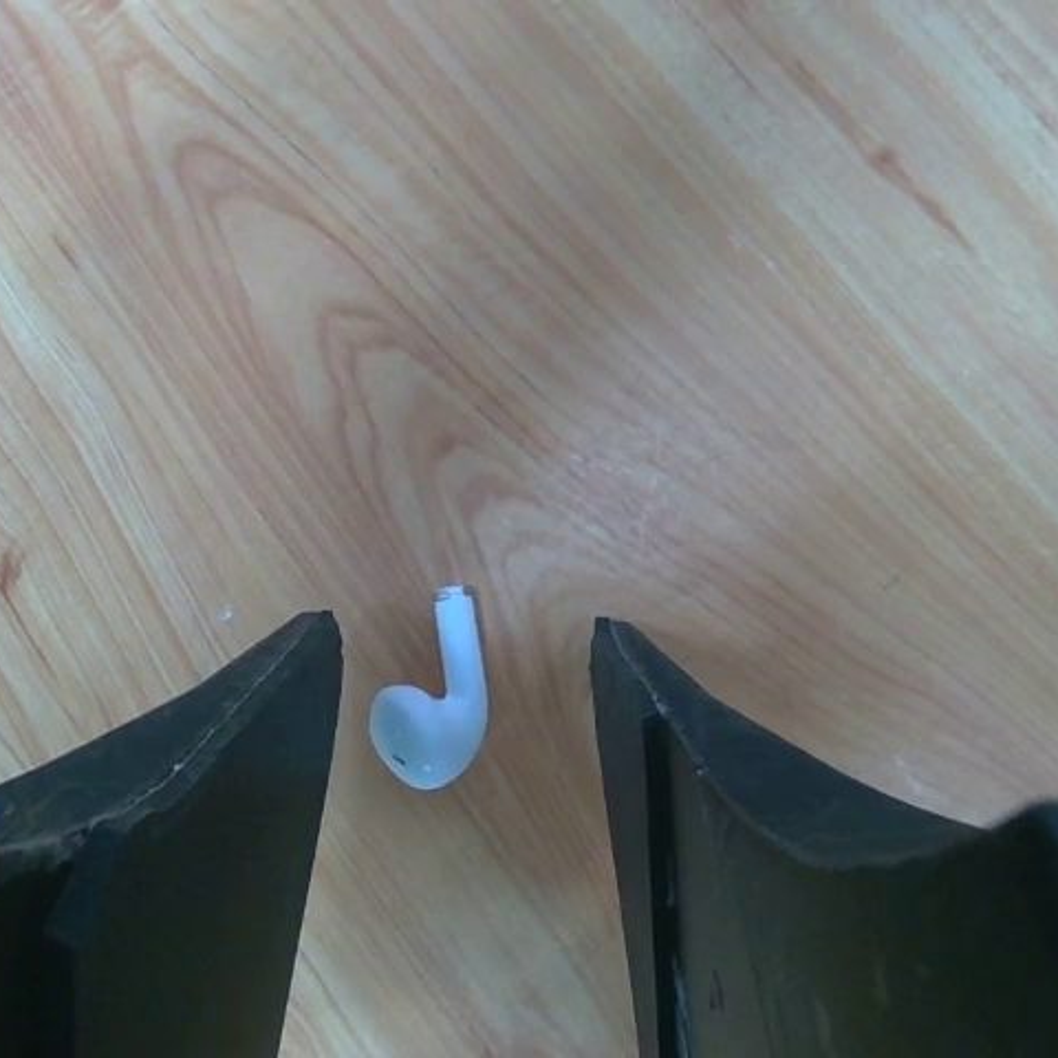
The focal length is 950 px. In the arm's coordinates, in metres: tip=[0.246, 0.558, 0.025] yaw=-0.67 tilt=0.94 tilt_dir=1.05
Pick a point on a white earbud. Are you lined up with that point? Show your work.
White earbud: at (428, 728)
Where the gripper would land if it went straight down: (479, 634)
Gap right in the picture ≈ -0.010 m
Gap up in the picture ≈ -0.015 m
Picture right, in the arm's axes = (cos(yaw), sin(yaw)) = (cos(-0.67), sin(-0.67)) = (0.784, -0.621)
Picture up, in the arm's axes = (-sin(yaw), cos(yaw)) = (0.621, 0.784)
Move = gap right · picture right + gap up · picture up = -0.010 · (0.784, -0.621) + (-0.015) · (0.621, 0.784) = (-0.017, -0.006) m
Goal = tip + move = (0.246, 0.558) + (-0.017, -0.006) = (0.229, 0.552) m
Distance to move = √((-0.017)² + (-0.006)²) = 0.018 m
Lined up (within 0.02 m)? 0.018 < 0.02, so yes
